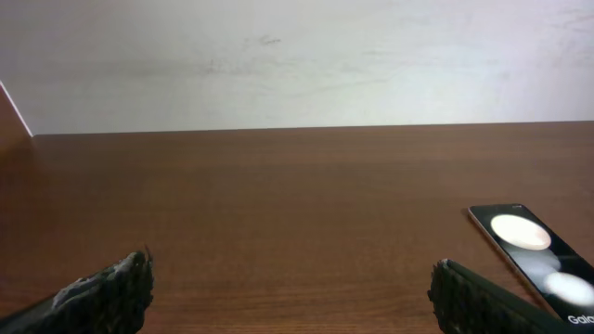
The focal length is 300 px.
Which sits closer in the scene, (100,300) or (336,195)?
(100,300)

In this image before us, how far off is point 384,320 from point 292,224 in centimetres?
15.1

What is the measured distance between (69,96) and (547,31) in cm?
90.3

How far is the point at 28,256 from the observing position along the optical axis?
33.2 cm

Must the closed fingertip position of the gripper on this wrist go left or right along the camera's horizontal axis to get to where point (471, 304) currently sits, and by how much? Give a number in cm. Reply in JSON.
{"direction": "right", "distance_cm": 4.7}

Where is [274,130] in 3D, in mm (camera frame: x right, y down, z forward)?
(-49, -76, 615)

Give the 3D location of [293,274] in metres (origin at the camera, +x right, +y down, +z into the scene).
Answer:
(-0.005, 0.107, 0.303)

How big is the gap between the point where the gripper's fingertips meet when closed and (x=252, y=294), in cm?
21.1

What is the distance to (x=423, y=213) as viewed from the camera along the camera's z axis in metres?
0.378

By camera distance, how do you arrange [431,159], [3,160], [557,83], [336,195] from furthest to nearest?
[557,83] → [3,160] → [431,159] → [336,195]

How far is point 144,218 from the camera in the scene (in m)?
0.384

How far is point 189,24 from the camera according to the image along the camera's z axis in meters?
0.525

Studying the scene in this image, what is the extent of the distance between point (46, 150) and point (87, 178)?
6.86 inches

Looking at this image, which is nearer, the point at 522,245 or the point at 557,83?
the point at 522,245

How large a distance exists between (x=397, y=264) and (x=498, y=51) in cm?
47.6

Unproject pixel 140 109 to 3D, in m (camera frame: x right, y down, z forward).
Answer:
(-0.317, -0.116, 0.602)

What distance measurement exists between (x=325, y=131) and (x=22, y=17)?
0.569 meters

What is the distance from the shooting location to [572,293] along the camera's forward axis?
0.889ft

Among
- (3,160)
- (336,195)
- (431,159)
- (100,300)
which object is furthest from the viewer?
(3,160)

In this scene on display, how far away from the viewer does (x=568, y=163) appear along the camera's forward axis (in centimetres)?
47.4

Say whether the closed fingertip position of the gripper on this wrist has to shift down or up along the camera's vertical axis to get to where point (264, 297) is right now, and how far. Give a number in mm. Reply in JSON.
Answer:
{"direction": "down", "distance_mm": 87}

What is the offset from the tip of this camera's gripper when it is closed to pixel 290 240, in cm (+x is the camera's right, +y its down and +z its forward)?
(-0.8, 5.0, 24.8)

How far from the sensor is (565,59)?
556mm

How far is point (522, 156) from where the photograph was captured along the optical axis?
498 millimetres

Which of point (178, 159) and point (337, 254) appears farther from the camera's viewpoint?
point (178, 159)

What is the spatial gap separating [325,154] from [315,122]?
11.8 cm

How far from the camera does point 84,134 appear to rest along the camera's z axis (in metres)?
0.622
